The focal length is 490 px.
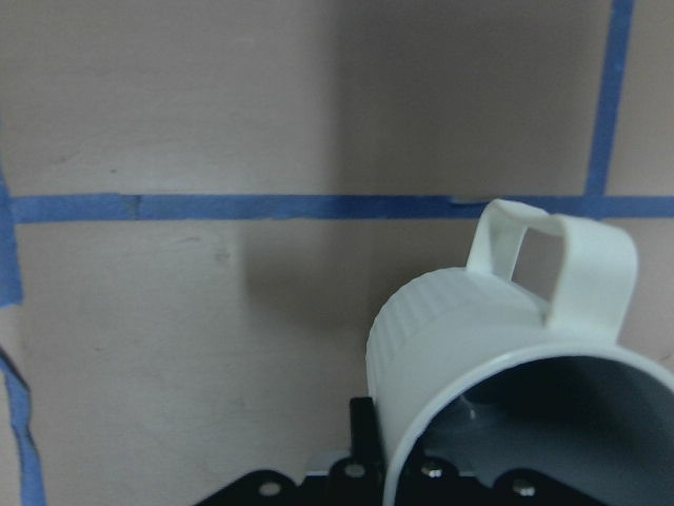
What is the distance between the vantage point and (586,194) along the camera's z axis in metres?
0.245

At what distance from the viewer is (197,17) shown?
208mm

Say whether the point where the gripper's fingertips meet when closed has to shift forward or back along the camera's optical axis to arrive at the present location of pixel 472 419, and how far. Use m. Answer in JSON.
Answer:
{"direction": "forward", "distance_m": 0.056}

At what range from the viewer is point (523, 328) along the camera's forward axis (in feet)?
0.455

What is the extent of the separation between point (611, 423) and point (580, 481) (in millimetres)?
23

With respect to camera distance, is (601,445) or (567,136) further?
(567,136)

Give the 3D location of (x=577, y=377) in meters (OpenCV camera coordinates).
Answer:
(0.092, 0.047, 0.188)

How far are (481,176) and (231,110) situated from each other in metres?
0.122

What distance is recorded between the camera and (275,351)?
0.241 meters

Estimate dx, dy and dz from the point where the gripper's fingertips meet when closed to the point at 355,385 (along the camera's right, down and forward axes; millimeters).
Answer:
(-4, 9, 90)

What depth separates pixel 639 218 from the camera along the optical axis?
0.252 metres

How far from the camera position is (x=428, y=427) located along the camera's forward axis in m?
0.210

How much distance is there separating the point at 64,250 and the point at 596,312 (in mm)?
213

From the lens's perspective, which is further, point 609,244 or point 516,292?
point 516,292

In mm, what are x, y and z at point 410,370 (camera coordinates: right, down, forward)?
(21, 35, 148)

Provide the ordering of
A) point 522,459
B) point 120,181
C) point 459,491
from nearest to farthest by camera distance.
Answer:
point 459,491, point 522,459, point 120,181

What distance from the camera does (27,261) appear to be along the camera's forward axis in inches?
8.58

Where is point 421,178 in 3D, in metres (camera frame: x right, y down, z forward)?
(0.039, -0.036, 0.233)

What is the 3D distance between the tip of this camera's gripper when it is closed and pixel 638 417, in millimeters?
87

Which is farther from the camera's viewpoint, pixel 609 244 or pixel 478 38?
pixel 478 38

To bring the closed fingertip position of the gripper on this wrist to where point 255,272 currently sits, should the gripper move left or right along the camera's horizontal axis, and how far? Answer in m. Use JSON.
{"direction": "left", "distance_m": 0.052}

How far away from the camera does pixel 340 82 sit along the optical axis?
8.70 inches

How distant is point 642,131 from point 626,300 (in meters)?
0.148

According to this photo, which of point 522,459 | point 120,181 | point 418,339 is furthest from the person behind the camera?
point 120,181

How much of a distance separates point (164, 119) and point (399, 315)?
5.22 inches

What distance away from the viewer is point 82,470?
24.0cm

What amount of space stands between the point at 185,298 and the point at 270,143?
0.083 meters
